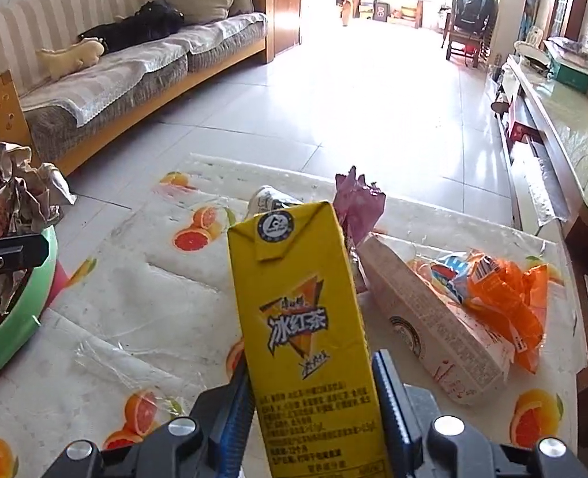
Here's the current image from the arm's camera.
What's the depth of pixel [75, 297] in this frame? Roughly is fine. 320 millimetres
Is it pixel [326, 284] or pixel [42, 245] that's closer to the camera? pixel [326, 284]
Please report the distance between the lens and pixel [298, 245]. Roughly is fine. 108 millimetres
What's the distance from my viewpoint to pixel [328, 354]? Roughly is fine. 94 millimetres
